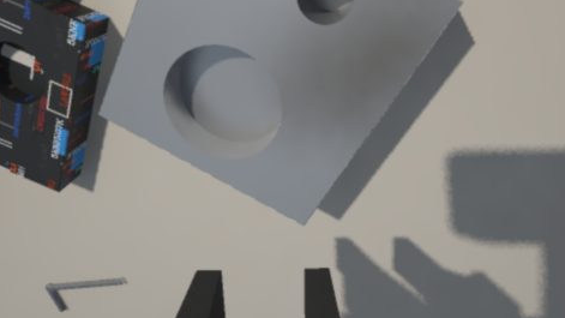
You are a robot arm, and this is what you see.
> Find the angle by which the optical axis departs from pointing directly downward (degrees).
32
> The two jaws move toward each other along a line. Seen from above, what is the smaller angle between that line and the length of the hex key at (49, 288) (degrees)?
14
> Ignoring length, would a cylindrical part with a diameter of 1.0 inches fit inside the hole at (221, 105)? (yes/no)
yes
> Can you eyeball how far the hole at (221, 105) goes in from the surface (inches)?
0.6
